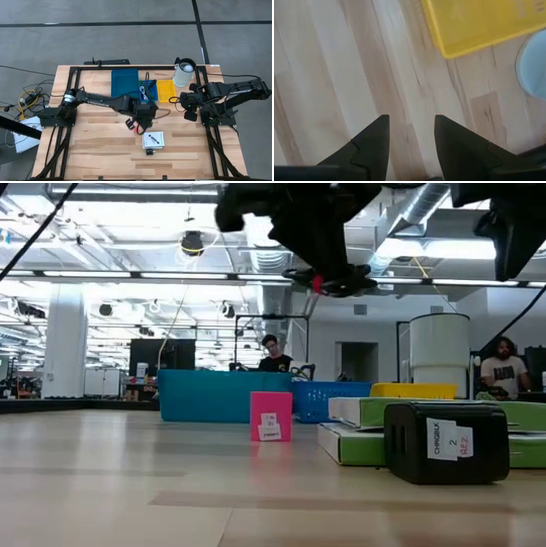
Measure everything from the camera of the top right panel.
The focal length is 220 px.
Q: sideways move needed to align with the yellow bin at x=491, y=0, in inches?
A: 5 inches to the right
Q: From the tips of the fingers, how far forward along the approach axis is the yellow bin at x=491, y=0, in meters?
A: 0.23 meters
